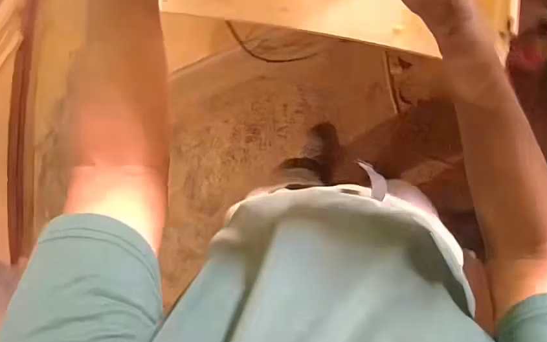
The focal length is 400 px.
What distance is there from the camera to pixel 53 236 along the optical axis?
0.24 metres

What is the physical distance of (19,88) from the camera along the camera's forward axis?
1633 millimetres

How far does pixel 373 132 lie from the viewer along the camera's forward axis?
1383mm

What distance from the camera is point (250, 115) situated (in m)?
1.44

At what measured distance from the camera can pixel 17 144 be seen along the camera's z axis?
1.61m

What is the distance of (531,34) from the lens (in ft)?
2.92
